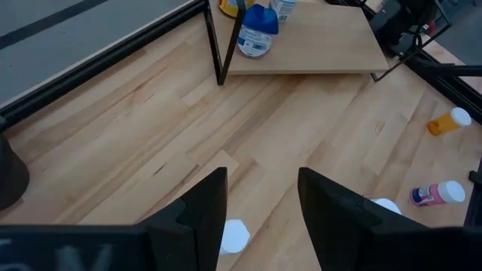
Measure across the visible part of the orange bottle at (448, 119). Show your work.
Physical span ≈ 4.0 cm
Edges: (446, 113), (452, 130)
Span in pixels = sqrt((452 - 446)^2 + (130 - 113)^2) = 18 px
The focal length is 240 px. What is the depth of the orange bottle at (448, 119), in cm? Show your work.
Distance = focal length * physical span / span in pixels = 240 * 4.0 / 18 = 53.3 cm
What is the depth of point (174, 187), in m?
0.387
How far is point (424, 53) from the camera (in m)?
0.662
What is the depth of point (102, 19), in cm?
148.5
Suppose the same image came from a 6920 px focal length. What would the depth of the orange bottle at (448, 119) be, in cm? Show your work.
Distance = focal length * physical span / span in pixels = 6920 * 4.0 / 18 = 1537.8 cm
